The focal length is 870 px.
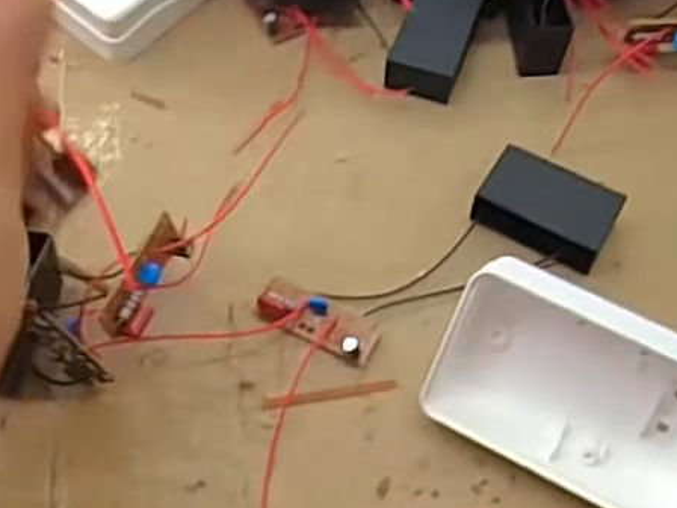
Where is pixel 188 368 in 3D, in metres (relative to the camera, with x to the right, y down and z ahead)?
(-0.053, 0.040, 0.305)

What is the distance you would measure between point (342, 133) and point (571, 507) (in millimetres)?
166

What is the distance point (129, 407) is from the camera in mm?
298

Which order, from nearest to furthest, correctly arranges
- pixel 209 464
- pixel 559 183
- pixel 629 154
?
1. pixel 209 464
2. pixel 559 183
3. pixel 629 154

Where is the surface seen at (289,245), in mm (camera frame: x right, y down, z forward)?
(-18, -3, 328)

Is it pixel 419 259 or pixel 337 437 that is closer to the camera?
pixel 337 437

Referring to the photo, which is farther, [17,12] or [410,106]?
[410,106]

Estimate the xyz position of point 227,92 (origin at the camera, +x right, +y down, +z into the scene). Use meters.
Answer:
(-0.047, -0.068, 0.369)

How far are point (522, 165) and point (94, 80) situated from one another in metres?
0.183

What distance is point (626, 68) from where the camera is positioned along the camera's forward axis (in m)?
0.368

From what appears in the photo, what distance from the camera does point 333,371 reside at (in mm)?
305

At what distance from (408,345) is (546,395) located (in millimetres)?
50

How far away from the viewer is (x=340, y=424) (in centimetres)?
29.5

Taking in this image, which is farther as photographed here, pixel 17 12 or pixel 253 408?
pixel 253 408

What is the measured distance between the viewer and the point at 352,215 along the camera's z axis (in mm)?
337

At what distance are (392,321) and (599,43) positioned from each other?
6.25 inches

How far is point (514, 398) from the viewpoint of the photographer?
293mm

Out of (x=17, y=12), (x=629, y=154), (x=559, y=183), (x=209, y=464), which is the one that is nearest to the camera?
(x=17, y=12)

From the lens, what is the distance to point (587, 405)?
286 mm

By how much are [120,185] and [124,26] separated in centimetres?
7.2

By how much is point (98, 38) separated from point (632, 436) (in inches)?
10.25

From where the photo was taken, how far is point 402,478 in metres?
0.287

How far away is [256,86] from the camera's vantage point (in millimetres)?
370
